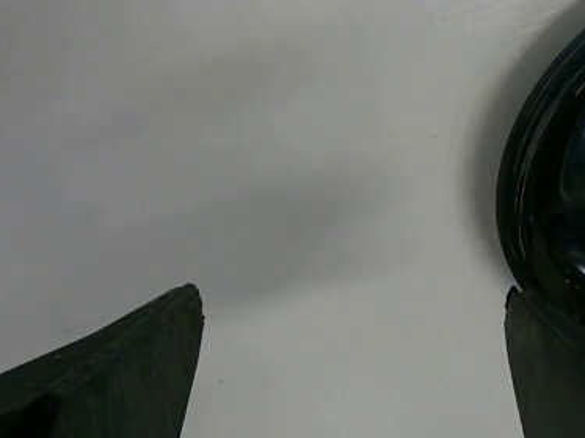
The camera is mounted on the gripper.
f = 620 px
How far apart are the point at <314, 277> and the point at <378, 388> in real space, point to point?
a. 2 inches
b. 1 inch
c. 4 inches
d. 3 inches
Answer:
d
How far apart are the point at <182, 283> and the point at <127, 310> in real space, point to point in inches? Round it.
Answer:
1 inch.
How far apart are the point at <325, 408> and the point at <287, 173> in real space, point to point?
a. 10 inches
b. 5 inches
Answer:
b
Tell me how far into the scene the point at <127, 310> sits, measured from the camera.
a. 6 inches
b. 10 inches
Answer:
b
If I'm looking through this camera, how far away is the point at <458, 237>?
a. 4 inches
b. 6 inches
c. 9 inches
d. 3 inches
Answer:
c
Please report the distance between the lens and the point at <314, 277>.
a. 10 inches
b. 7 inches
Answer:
a
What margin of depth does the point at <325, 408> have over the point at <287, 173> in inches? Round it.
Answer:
2 inches.
